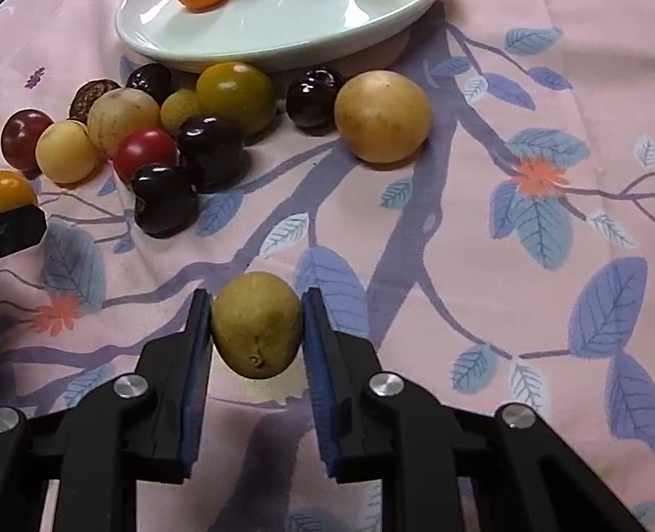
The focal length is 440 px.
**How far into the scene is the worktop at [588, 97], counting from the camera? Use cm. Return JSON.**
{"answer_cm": 19.8}

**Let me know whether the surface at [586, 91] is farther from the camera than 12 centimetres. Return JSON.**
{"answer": true}

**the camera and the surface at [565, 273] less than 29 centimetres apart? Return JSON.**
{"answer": true}

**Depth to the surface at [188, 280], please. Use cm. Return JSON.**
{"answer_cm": 17.7}

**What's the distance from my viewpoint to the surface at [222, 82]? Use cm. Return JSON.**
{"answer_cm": 19.4}

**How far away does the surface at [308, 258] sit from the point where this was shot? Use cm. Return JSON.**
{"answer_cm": 17.9}

